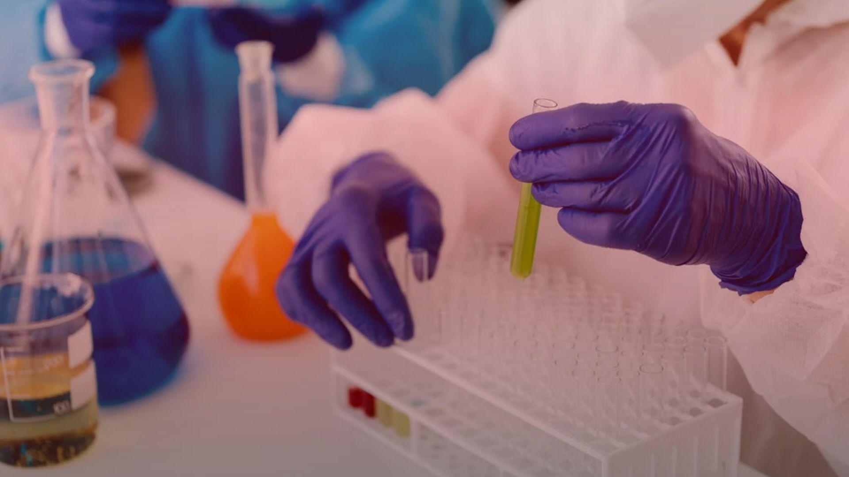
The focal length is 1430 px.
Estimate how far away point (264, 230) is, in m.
0.984
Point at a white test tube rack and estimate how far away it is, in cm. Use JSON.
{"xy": [519, 426], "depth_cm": 79.4}
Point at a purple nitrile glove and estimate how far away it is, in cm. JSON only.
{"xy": [660, 191], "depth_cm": 74.2}
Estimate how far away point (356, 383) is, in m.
0.877
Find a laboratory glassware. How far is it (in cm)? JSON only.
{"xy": [264, 227], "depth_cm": 98.5}
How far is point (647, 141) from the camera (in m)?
0.743
